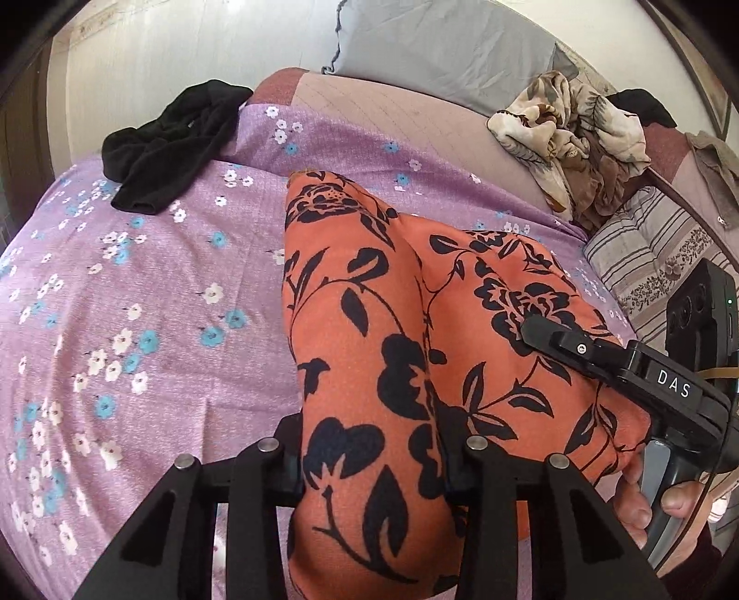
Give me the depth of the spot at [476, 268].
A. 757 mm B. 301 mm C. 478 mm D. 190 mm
D. 190 mm
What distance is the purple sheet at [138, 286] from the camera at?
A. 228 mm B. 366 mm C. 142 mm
A. 228 mm
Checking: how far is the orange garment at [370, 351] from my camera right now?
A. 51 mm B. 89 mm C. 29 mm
B. 89 mm
